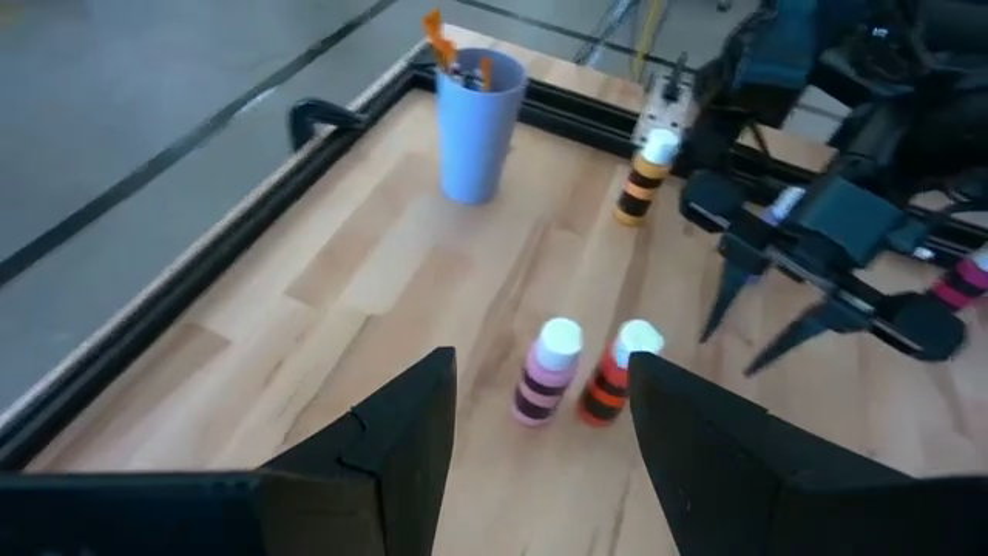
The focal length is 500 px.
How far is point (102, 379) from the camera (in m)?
0.341
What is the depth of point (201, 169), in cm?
166.4
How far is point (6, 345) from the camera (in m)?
1.205
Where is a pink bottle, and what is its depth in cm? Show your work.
Position in the image: (553, 354)
Opposite edges: (526, 364), (569, 380)
Span in pixels = sqrt((569 - 526)**2 + (380 - 364)**2) = 46 px
Physical span ~ 2.9 cm
Distance = focal length * physical span / span in pixels = 500 * 2.9 / 46 = 31.5 cm
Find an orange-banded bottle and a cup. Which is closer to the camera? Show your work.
Orange-banded bottle: pixel (653, 159), depth ~ 46.1 cm
Cup: pixel (479, 113), depth ~ 41.5 cm
Compare the depths: 41.5 < 46.1
Closer to the camera: cup
